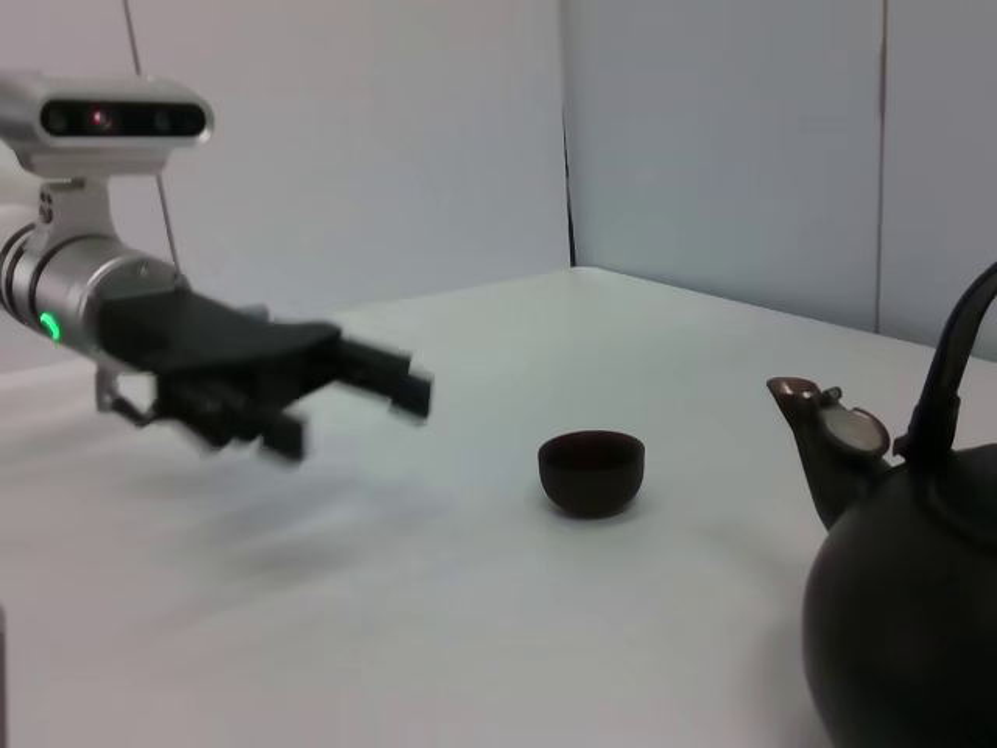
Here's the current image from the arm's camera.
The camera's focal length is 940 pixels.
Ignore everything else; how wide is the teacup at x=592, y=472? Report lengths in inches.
Roughly 1.9 inches.
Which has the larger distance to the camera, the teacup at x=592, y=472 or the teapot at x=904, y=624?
The teacup.
